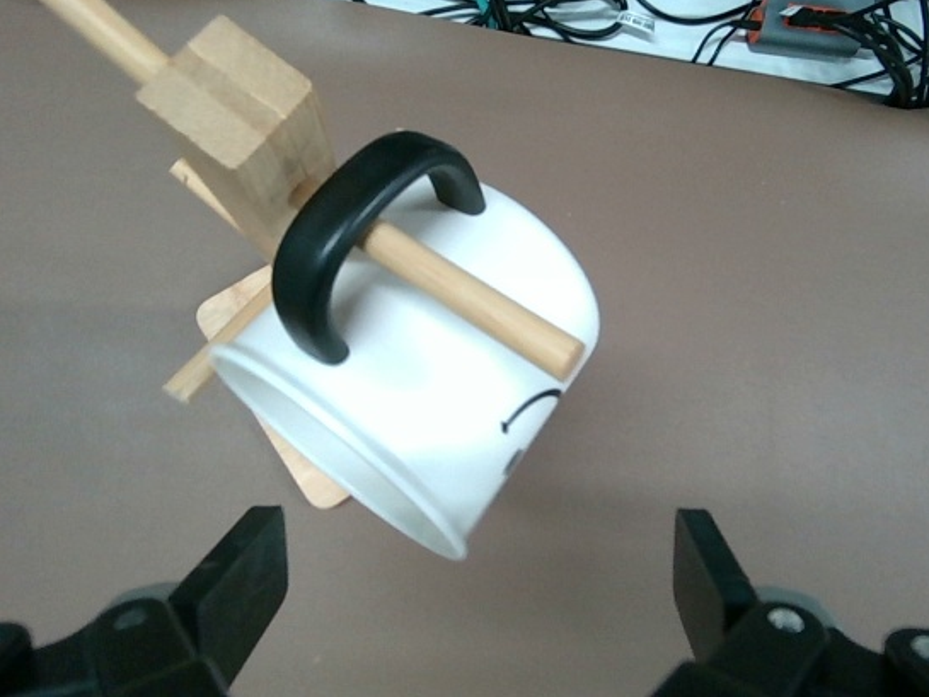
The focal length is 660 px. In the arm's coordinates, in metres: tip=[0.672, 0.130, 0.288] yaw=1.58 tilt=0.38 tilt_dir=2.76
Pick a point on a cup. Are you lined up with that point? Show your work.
Cup: pixel (449, 392)
Going straight down, the gripper lands at: (475, 539)
Error right in the picture ≈ -0.009 m
Error up in the picture ≈ 0.037 m
Picture right, in the arm's axes = (cos(yaw), sin(yaw)) = (cos(1.58), sin(1.58)) = (-0.009, 1.000)
Picture up, in the arm's axes = (-sin(yaw), cos(yaw)) = (-1.000, -0.009)
Move = error right · picture right + error up · picture up = -0.009 · (-0.009, 1.000) + 0.037 · (-1.000, -0.009) = (-0.037, -0.009) m
Goal = tip + move = (0.672, 0.130) + (-0.037, -0.009) = (0.635, 0.121) m
Distance to move = √((-0.037)² + (-0.009)²) = 0.038 m
Lined up (within 0.02 m)? 0.038 ≥ 0.02, so no
